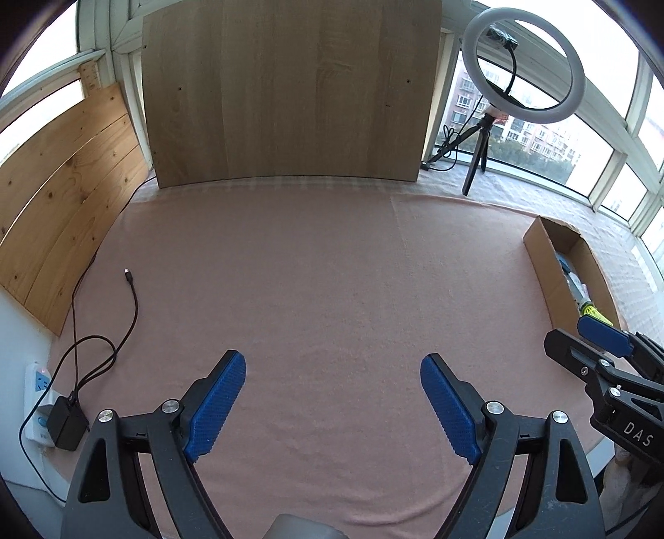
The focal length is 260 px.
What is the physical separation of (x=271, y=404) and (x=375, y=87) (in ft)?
1.615

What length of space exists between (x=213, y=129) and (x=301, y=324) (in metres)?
0.389

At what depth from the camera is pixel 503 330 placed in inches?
11.48

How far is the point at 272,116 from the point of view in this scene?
37.1cm

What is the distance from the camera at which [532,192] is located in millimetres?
559

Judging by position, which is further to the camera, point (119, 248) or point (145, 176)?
point (145, 176)

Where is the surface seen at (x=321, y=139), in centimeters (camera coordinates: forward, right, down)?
(41.1, -2.2, -26.1)

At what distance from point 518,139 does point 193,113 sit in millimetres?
840

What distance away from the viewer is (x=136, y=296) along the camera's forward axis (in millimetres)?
282

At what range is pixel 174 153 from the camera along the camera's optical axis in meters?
0.387

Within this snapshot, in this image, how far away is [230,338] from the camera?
26.6 centimetres

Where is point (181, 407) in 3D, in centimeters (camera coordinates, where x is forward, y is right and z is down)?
(6.6, -5.0, 4.1)

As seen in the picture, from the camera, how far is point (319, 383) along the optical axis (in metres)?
0.246

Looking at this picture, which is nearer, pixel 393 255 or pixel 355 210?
pixel 393 255

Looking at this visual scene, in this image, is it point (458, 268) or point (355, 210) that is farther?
point (355, 210)

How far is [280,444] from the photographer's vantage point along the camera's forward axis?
20.5cm

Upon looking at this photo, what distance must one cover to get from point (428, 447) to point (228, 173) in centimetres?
54.1

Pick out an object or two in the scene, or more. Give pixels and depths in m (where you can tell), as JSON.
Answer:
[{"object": "wooden board", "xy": [286, 91], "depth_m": 0.342}, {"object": "black cable", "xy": [136, 301]}]
